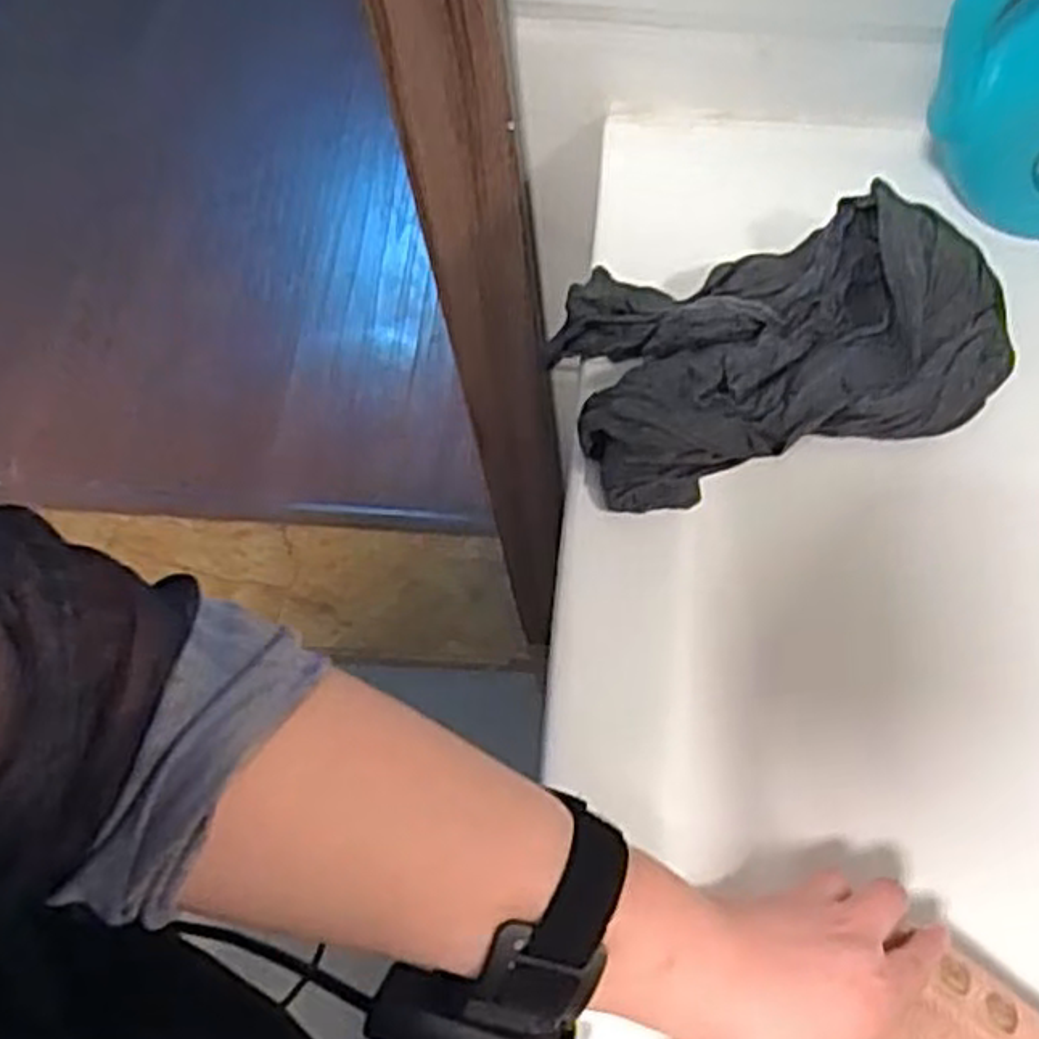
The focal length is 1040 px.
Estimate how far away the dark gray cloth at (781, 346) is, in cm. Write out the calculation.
Edge pixels: (578, 420), (1002, 287)
Real size ≈ 20.2 cm
Size in pixels = sqrt((1002 - 578)^2 + (420 - 287)^2) = 444 px
Distance = focal length * real size / size in pixels = 1040 * 20.2 / 444 = 47.3 cm
